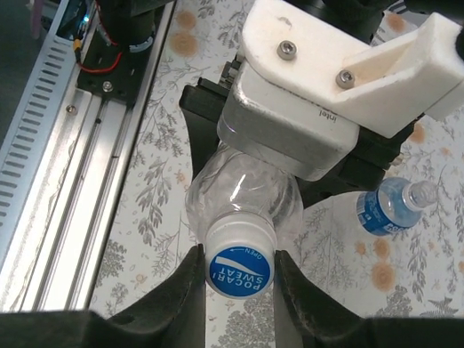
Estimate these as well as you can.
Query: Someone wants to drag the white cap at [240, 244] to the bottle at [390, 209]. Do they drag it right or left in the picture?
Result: right
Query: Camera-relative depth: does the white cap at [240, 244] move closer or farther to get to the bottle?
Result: farther
